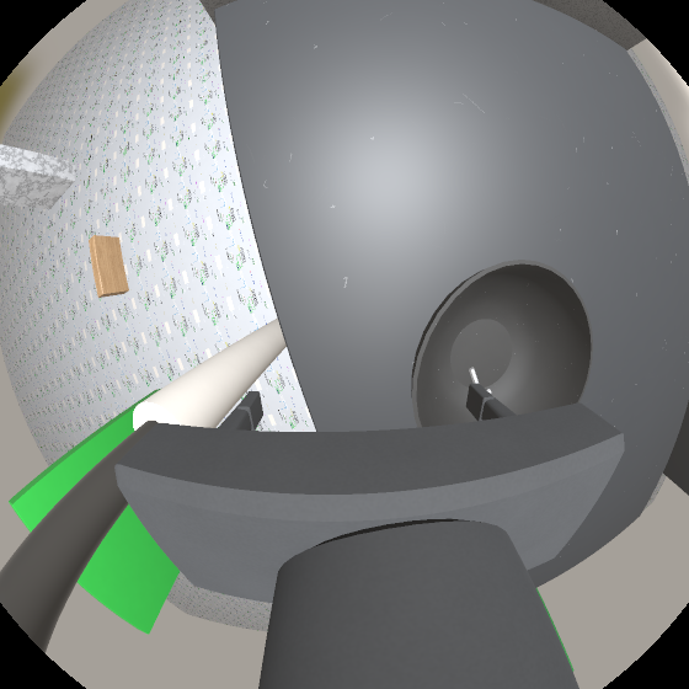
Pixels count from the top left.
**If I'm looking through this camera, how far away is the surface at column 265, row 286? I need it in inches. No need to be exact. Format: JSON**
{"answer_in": 46}

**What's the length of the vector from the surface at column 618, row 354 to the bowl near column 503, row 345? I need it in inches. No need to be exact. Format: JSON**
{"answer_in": 9}

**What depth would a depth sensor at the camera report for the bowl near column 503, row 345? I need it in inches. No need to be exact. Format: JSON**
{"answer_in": 9}

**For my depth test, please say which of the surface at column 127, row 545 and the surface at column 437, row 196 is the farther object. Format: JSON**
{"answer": "surface at column 127, row 545"}

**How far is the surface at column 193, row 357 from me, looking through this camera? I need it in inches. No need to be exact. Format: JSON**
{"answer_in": 49}

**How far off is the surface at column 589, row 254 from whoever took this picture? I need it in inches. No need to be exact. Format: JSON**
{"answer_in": 8}

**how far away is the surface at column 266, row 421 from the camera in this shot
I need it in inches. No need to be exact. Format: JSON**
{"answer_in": 52}

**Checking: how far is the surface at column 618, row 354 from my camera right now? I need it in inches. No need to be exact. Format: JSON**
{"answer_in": 9}

